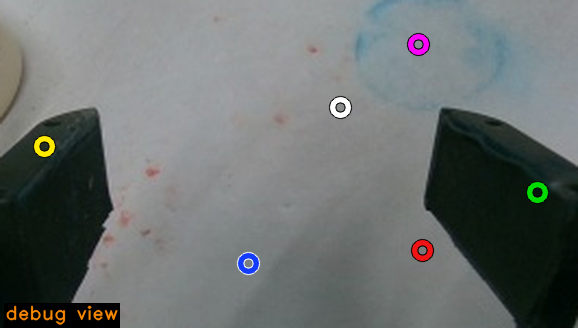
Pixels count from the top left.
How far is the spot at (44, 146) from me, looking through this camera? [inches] 3.4
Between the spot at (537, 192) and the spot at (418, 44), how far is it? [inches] 3.6
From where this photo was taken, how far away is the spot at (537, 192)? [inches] 3.0
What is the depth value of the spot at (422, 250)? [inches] 5.1
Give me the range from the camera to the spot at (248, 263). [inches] 5.3
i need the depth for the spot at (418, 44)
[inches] 6.2
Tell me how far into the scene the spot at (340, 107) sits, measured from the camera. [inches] 6.0
